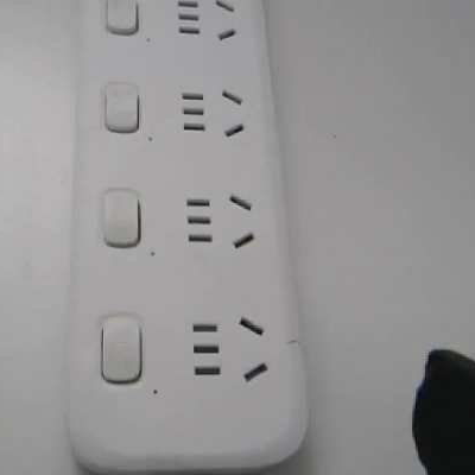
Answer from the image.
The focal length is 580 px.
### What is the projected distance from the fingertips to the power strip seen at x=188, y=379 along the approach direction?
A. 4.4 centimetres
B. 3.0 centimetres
A. 4.4 centimetres

